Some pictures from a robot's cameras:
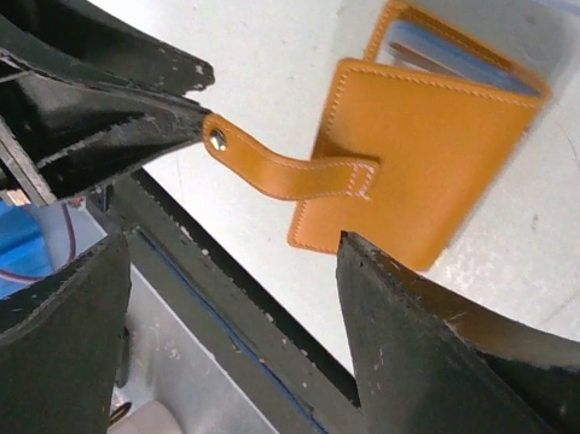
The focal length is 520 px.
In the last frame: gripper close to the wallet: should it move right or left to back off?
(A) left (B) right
A
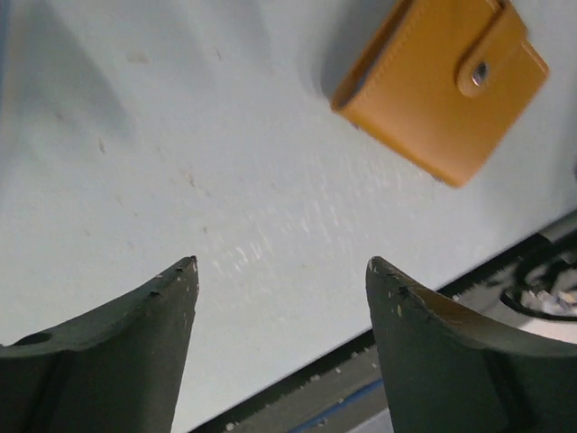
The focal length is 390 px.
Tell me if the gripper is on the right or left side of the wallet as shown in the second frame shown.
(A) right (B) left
B
